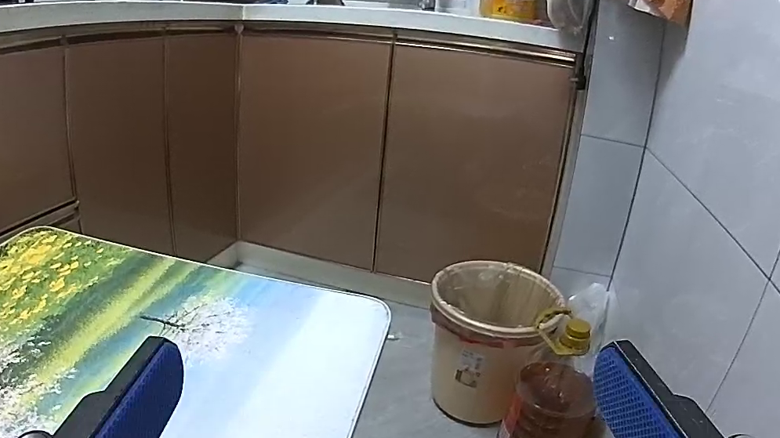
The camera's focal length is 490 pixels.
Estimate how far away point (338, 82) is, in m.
1.208
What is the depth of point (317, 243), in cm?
137.9
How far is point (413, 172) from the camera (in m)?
1.227
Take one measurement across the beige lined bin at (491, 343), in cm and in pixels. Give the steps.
Real size ≈ 35.3 cm
Edge pixels: (437, 407), (514, 263)
Size in the image = √((514 − 437)² + (407 − 263)²) = 163 px
